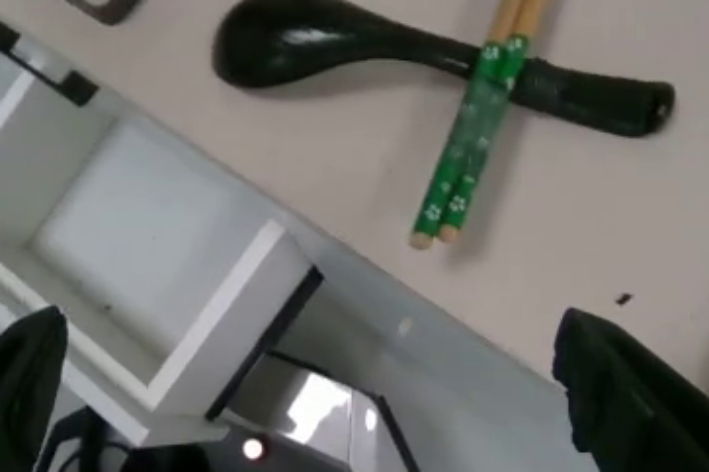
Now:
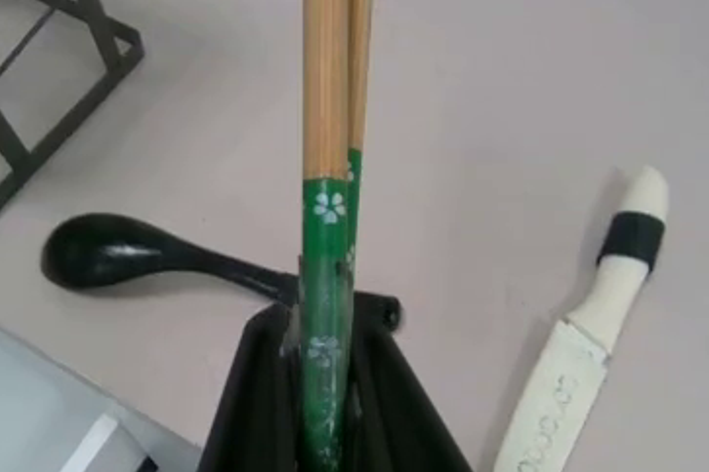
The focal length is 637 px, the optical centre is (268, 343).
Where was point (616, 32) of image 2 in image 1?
out of view
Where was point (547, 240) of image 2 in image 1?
out of view
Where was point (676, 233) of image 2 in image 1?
out of view
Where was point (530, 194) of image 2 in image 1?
out of view
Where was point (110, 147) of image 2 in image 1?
out of view
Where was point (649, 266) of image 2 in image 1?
out of view
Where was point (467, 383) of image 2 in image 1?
out of view
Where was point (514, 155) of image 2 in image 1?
out of view
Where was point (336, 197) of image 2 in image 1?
moved
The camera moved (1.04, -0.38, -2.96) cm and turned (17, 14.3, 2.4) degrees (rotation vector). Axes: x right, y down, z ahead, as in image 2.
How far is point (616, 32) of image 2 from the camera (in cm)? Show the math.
Match in image 1: out of view, so can't triangulate
Estimated depth: about 36.7 cm
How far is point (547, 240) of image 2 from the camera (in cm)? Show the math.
Match in image 1: out of view, so can't triangulate
Estimated depth: about 30.8 cm
